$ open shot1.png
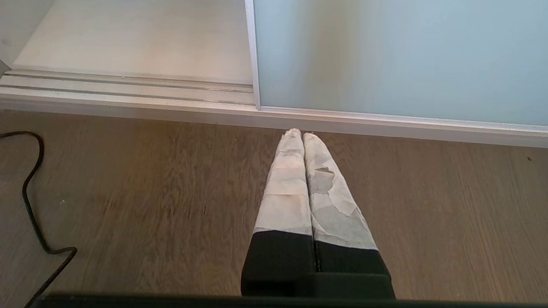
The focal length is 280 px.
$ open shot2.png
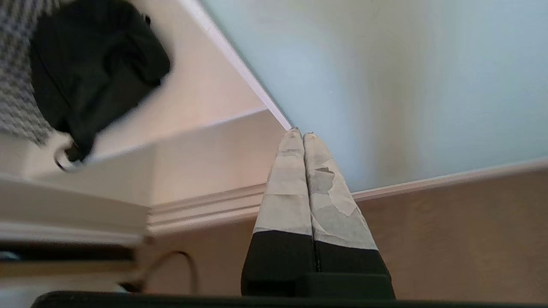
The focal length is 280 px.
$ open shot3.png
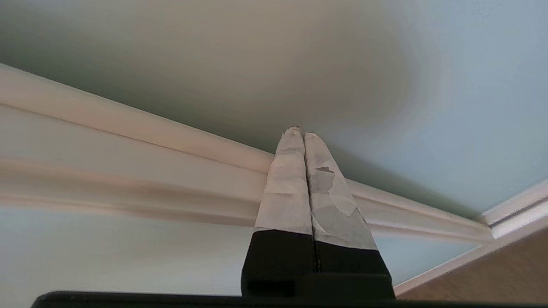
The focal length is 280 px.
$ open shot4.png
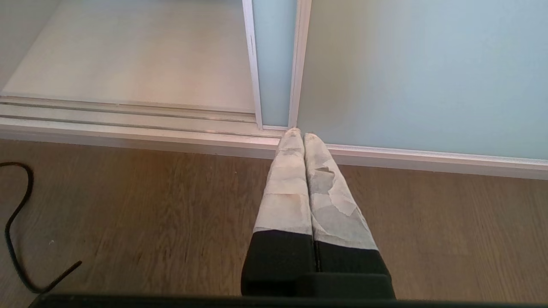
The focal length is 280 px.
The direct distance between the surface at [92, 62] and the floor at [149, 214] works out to 51.2 cm.
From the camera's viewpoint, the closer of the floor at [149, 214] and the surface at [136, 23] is the floor at [149, 214].
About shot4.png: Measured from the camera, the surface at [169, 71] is 82.8 cm away.
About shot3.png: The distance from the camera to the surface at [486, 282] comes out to 54.4 cm.
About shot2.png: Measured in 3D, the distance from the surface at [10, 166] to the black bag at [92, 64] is 40.4 cm.
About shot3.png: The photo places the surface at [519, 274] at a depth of 51.6 cm.
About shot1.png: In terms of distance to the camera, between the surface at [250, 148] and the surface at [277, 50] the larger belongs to the surface at [250, 148].
